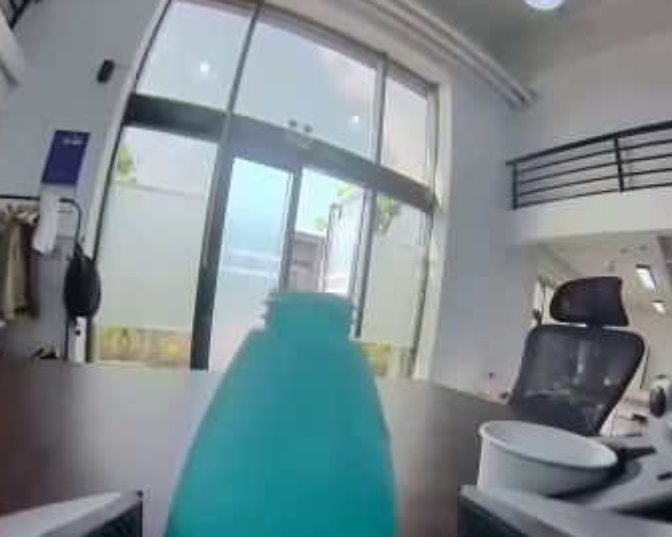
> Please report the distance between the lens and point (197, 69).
268 cm from the camera.
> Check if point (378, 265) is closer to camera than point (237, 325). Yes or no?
No
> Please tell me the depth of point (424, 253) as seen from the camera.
378 cm from the camera.
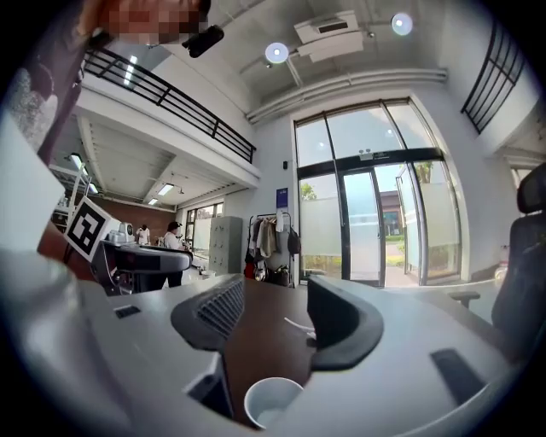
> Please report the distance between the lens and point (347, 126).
259 cm from the camera.
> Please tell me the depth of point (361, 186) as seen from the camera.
232 cm from the camera.
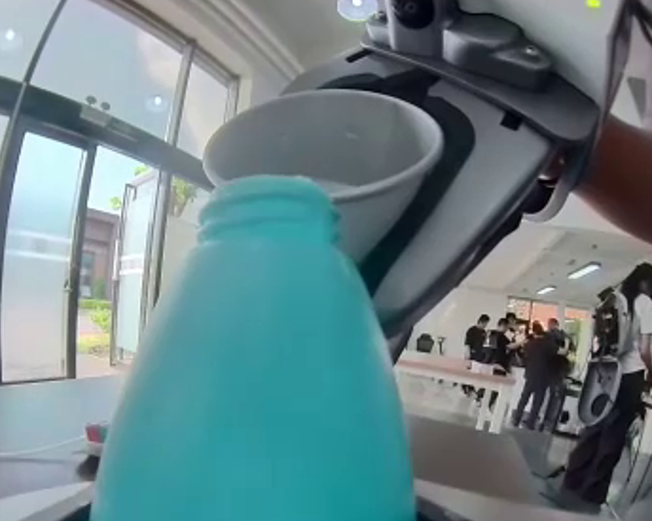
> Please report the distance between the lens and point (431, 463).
33 cm from the camera.
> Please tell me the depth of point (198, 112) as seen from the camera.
340 cm from the camera.
